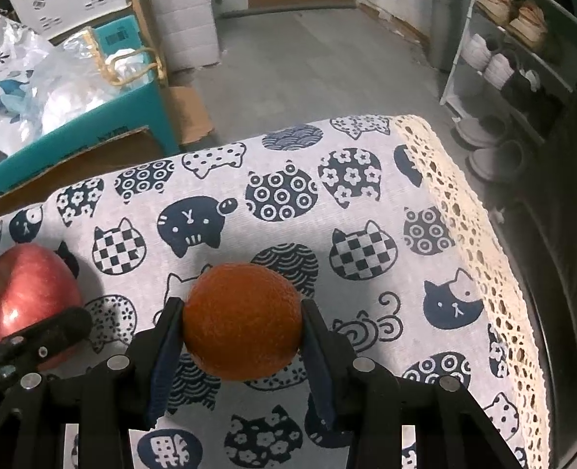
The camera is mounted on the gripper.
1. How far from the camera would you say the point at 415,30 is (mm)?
1058 millimetres
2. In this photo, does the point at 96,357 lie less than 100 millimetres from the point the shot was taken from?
no
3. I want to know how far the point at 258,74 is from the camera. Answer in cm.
86.2 centimetres
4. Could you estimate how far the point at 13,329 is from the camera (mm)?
92 millimetres
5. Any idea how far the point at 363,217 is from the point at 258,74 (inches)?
33.7 inches
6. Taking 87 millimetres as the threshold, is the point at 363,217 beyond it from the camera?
yes
